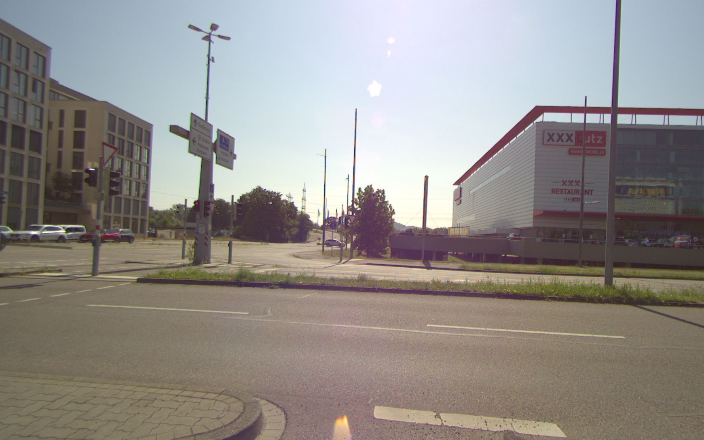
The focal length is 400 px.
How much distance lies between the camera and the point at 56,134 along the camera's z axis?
72529 millimetres

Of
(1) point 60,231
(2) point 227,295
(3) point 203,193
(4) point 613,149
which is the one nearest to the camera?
(2) point 227,295

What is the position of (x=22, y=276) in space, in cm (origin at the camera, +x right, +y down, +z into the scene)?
(-924, 153, 1156)

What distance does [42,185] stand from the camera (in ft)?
196

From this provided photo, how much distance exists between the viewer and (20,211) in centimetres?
4667

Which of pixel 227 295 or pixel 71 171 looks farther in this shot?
pixel 71 171

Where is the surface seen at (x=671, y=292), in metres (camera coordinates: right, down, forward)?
(8.26, 1.81, 9.93)

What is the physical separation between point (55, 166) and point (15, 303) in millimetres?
80327

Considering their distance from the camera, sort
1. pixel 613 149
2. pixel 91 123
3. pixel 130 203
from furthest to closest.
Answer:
pixel 130 203 → pixel 91 123 → pixel 613 149

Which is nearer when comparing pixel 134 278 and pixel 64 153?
pixel 134 278

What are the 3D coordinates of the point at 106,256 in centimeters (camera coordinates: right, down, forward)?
(-1332, 192, 2214)

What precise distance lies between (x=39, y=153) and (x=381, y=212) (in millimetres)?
50481

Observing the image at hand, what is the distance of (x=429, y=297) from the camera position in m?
9.07

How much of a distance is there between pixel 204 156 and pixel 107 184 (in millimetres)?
7867

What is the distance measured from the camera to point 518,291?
383 inches

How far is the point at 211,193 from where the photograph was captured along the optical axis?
2085 centimetres

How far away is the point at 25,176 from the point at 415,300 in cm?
6734

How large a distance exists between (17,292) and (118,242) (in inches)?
1314

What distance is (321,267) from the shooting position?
18.8 meters

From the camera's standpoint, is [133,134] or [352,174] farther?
[133,134]

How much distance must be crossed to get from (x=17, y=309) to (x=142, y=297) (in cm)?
197

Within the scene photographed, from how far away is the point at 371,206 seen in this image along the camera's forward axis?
4422 centimetres

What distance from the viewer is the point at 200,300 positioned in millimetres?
8016
